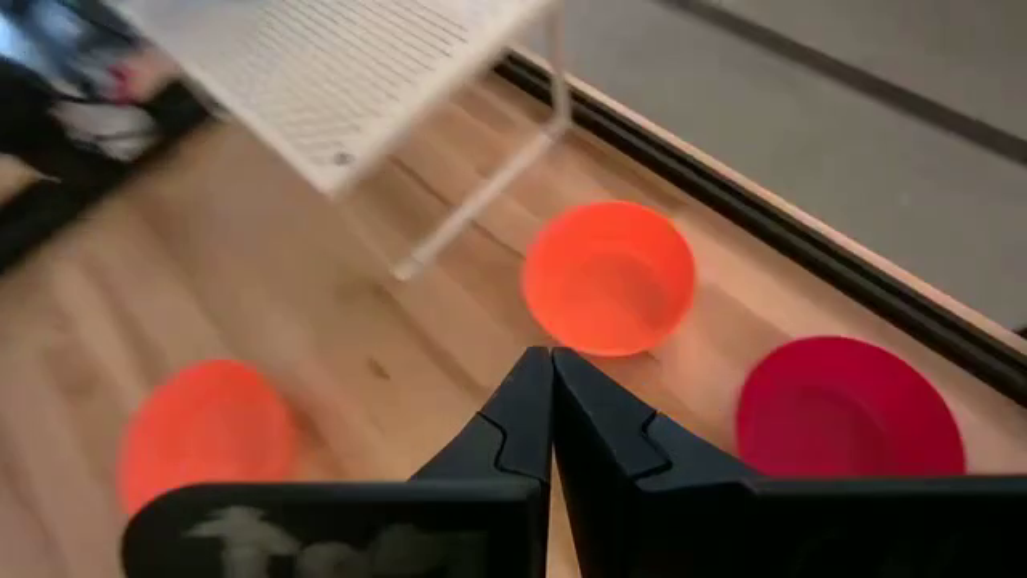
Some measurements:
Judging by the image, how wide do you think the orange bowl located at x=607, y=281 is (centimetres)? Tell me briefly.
The true width of the orange bowl located at x=607, y=281 is 11.9 cm.
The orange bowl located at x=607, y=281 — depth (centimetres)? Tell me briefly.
The distance between the lens and the orange bowl located at x=607, y=281 is 40.7 cm.
